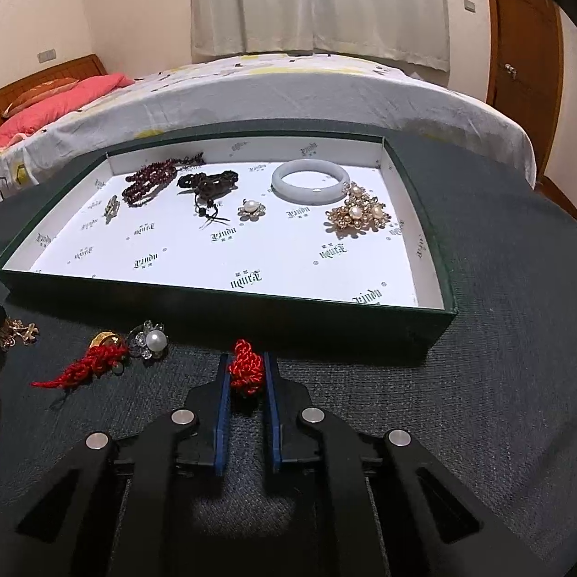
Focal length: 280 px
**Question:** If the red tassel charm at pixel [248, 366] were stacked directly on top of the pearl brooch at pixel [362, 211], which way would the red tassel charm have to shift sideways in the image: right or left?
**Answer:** right

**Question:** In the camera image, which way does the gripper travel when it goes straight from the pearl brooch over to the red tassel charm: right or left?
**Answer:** left

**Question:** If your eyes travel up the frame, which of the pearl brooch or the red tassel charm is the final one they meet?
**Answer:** the pearl brooch

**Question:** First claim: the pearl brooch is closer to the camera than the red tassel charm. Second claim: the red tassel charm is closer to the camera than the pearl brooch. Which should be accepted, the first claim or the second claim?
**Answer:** the second claim

